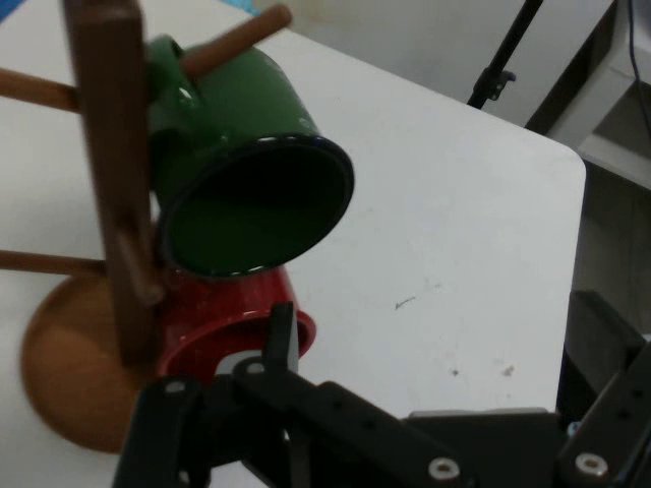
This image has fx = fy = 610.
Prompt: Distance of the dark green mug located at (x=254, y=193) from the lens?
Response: Approximately 31.4 cm.

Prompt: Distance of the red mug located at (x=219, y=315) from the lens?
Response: Approximately 33.5 cm.

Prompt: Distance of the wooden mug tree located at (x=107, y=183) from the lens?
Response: Approximately 25.3 cm.

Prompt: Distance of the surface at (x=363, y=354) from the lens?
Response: Approximately 49.1 cm.

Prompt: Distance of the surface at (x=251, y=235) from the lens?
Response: Approximately 30.1 cm.

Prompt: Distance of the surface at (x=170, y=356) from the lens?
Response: Approximately 35.1 cm.

